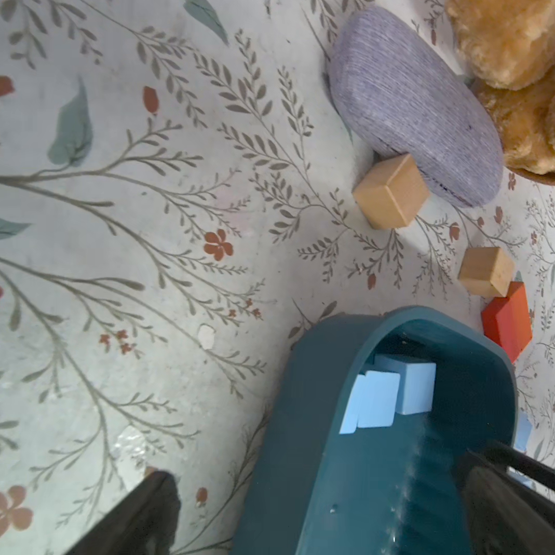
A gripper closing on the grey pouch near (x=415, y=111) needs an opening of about 6.4 cm.
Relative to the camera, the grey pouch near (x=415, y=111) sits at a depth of 19.2 cm.
